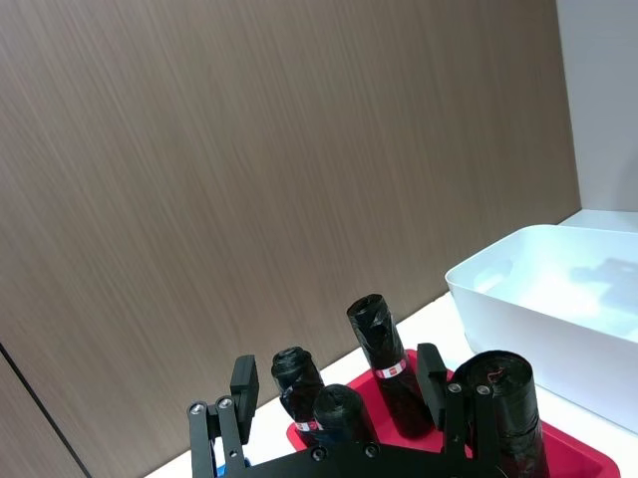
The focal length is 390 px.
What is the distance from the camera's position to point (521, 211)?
76.7 centimetres

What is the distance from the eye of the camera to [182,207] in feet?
1.63

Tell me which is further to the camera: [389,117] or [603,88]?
[603,88]

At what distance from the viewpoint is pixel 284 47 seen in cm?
52.6

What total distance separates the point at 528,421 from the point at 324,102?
1.499 ft

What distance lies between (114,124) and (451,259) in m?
0.56

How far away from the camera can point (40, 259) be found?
0.44 meters

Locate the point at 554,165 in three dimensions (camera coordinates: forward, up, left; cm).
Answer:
(78.9, 13.9, -47.3)

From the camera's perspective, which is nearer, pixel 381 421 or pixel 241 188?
pixel 381 421

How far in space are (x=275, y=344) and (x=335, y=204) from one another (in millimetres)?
224

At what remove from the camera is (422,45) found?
619mm

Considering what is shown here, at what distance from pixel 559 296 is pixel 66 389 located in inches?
26.52

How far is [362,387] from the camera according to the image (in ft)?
1.48

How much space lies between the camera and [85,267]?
458 mm

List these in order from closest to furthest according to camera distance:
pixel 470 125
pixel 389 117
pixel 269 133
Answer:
pixel 269 133 → pixel 389 117 → pixel 470 125

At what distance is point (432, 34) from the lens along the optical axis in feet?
2.05

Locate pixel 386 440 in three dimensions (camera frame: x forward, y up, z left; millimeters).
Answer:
(443, -234, -74)

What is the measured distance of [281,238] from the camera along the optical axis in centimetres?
56.1

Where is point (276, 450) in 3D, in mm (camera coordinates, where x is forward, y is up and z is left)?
(490, -272, 56)

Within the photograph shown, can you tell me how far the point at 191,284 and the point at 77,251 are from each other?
13.7 centimetres

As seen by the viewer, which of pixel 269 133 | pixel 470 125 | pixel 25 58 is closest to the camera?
pixel 25 58

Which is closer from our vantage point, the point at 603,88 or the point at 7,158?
the point at 7,158

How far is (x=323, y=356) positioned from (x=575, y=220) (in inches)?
23.72
